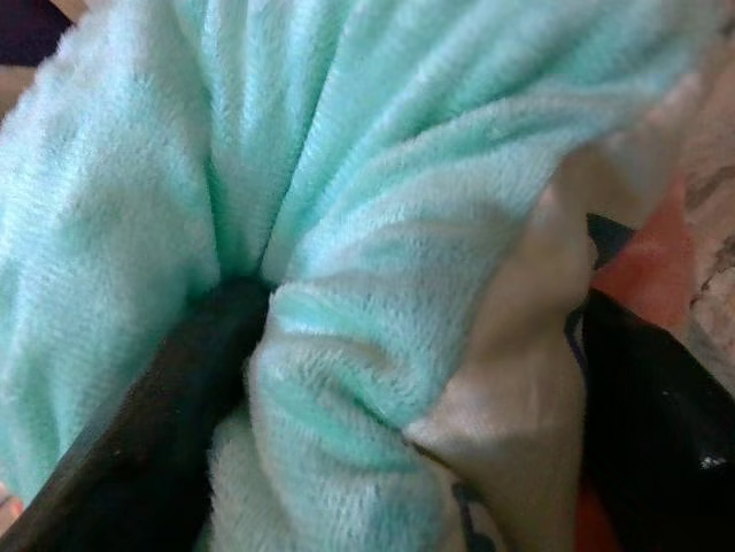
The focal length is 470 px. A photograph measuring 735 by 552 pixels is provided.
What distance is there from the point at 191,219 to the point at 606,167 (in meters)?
0.070

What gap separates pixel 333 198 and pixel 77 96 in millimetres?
52

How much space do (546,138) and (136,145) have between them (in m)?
0.066

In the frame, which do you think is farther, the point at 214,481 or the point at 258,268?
the point at 258,268

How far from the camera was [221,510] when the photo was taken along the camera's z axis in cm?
6.1

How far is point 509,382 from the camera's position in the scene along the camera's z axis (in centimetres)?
6.5

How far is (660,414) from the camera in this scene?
0.220ft

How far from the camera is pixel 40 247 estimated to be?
77mm

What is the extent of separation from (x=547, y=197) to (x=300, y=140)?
0.147ft

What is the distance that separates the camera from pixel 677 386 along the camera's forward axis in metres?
0.067

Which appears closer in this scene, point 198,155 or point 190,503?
point 190,503

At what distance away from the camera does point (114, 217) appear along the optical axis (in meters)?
0.077

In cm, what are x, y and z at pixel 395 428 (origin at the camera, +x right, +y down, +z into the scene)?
(0.3, 2.0, 6.0)

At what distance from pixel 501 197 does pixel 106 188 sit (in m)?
0.064

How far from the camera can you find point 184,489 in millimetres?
61

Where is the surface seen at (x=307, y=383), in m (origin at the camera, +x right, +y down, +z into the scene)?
(-0.008, 0.014, 0.060)

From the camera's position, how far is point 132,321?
0.075m

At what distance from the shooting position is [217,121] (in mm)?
86

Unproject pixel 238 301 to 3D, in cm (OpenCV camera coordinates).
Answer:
(-2.2, 0.5, 8.0)

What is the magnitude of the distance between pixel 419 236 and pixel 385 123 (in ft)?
0.080

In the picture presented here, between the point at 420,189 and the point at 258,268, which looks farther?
the point at 258,268
